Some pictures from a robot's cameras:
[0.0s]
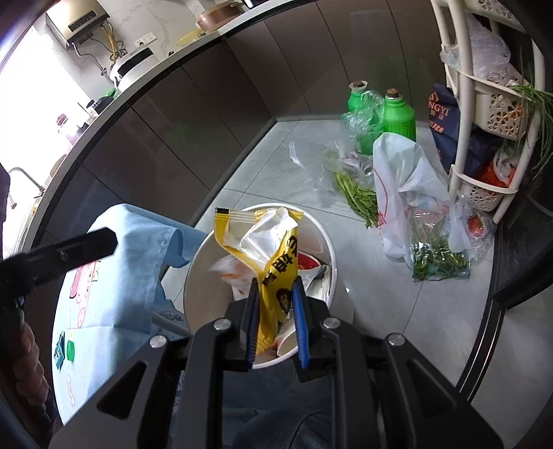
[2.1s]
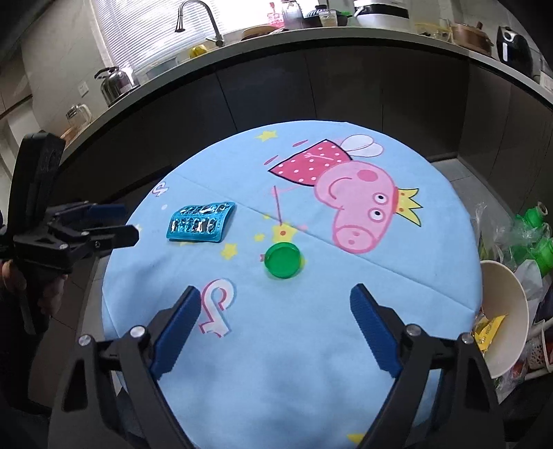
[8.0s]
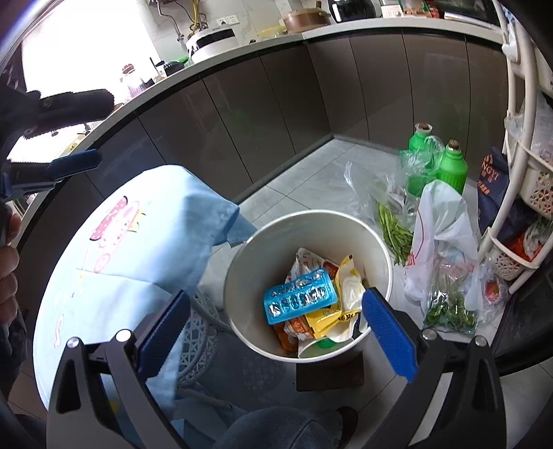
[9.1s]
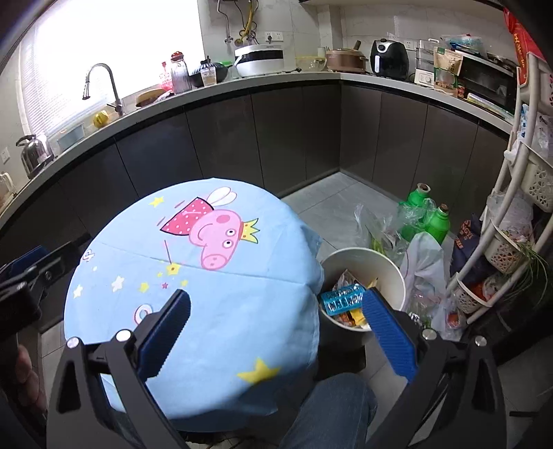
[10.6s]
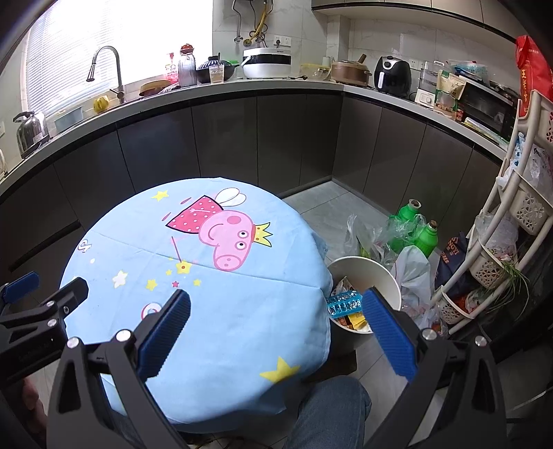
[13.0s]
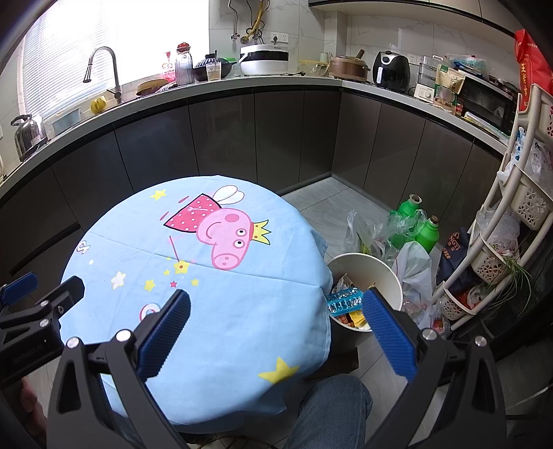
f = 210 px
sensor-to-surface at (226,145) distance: 39.2 in
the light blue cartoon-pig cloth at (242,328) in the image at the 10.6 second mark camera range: 10.4 in
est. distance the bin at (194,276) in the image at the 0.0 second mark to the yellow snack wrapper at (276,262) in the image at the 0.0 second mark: 7.9 in
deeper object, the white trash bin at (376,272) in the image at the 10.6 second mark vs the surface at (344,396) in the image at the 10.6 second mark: the white trash bin at (376,272) in the image at the 10.6 second mark
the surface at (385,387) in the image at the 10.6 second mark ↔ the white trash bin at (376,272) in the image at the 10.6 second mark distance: 22.7 in
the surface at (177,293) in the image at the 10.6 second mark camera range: 4.0 in
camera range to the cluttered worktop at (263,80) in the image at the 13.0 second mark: 34.6 in
